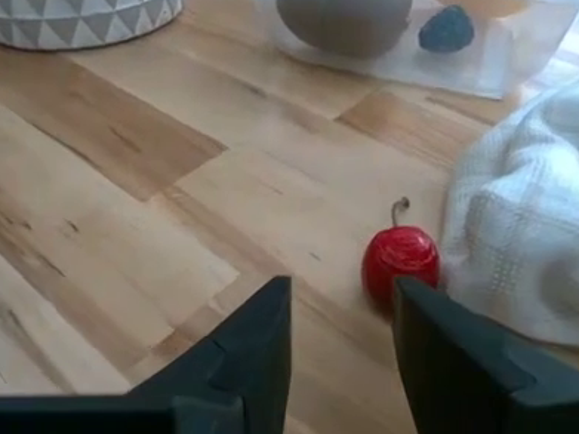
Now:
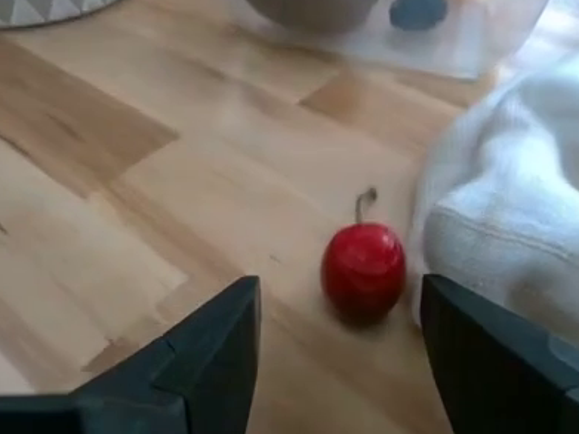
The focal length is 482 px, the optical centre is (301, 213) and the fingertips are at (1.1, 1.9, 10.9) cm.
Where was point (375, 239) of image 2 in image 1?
[411, 240]
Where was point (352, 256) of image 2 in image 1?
[390, 255]
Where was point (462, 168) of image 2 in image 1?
[490, 178]
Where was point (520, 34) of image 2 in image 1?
[542, 57]
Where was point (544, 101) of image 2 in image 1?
[565, 118]
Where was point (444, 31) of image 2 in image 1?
[471, 54]
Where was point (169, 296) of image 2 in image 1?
[224, 289]
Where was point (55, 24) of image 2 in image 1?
[110, 46]
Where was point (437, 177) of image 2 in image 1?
[466, 185]
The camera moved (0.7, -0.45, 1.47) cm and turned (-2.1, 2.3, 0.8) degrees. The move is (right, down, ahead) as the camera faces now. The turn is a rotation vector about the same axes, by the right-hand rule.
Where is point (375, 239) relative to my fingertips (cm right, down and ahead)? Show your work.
In image 1: (411, 240)
Lens distortion: small
With the camera's turn undone = (411, 240) rotated by (2.1, -2.3, -0.8) degrees = (391, 221)
Disparity in y = 221 − 239 = -18 px
Pixels from centre = 221 − 213 = 8 px
Depth = (focal length × move down − pixels from centre × move ahead) / disparity = (482 × (-0.45) − 8 × 1.47) / (-18) = (-216.9 − 11.76) / (-18) = -228.66 / (-18) = 12.7 cm
Right of the camera = (x − centre x) × depth / focal length = (375 − 301) × 12.7 / 482 = 1.9 cm
Down from the camera = (y − centre y) × depth / focal length = (239 − 213) × 12.7 / 482 = 0.7 cm
From the fingertips = (right, down, depth) − fingertips = (1.9, 0.7, 12.7) − (1.1, 1.9, 10.9) = (0.8, -1.2, 1.8) cm
Between the fingers? no
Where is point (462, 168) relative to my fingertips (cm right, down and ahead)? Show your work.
In image 1: (490, 178)
Lens distortion: small
With the camera's turn undone = (490, 178) rotated by (2.1, -2.3, -0.8) degrees = (468, 158)
Disparity in y = 158 − 168 = -10 px
Pixels from centre = 158 − 213 = -55 px
Depth = (focal length × move down − pixels from centre × move ahead) / disparity = (482 × (-0.45) − (-55) × 1.47) / (-10) = (-216.9 − (-80.85)) / (-10) = -136.05 / (-10) = 13.6 cm
Right of the camera = (x − centre x) × depth / focal length = (462 − 301) × 13.6 / 482 = 4.5 cm
Down from the camera = (y − centre y) × depth / focal length = (168 − 213) × 13.6 / 482 = -1.3 cm
From the fingertips = (right, down, depth) − fingertips = (4.5, -1.3, 13.6) − (1.1, 1.9, 10.9) = (3.4, -3.2, 2.7) cm
Between the fingers? no
